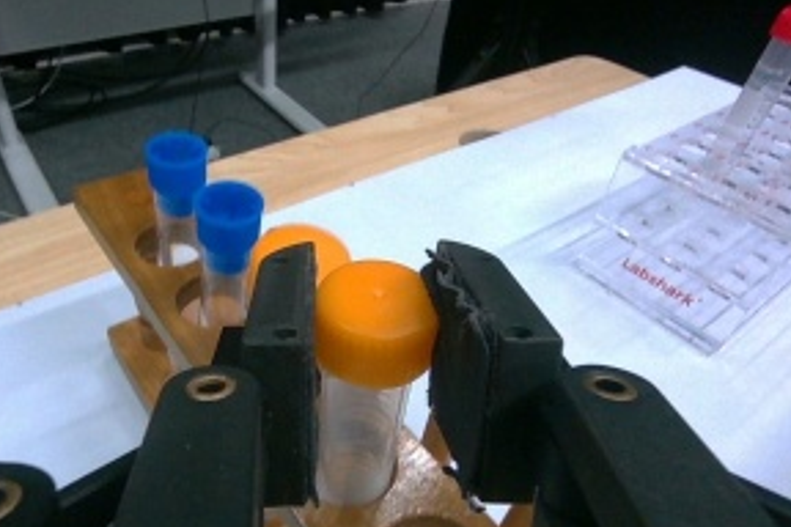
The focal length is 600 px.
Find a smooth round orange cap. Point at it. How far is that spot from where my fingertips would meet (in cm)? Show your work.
Where the fingertips would meet: pixel (369, 315), depth ~ 11.4 cm
Smooth round orange cap: pixel (377, 322), depth ~ 8.6 cm
Forward = object depth - fingertip depth = 8.6 - 11.4 = -2.8 cm
Right of the fingertips ~ -0.1 cm
Down from the fingertips ~ -0.1 cm
Total distance = sqrt(forward**2 + right**2 + down**2) = sqrt((-2.8)**2 + (-0.1)**2 + (-0.1)**2) = 2.8 cm
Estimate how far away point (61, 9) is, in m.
1.44
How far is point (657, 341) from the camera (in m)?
0.29
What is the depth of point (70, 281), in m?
0.32
